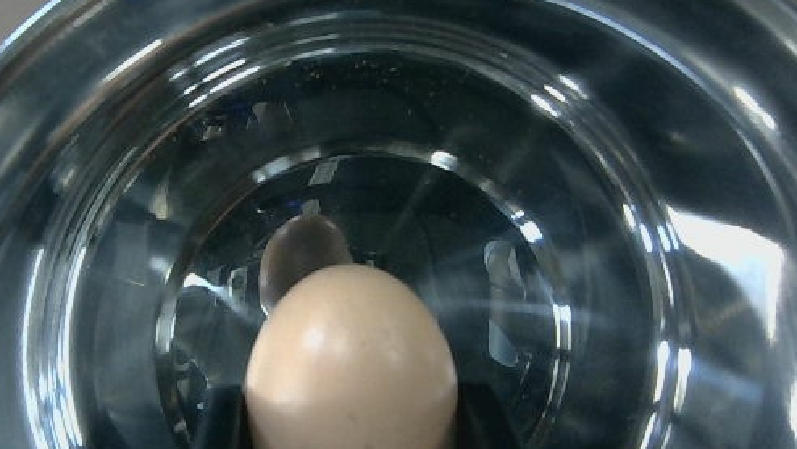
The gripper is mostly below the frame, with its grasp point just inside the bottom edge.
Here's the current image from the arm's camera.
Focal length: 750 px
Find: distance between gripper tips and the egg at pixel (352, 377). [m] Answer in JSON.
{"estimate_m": 0.015}
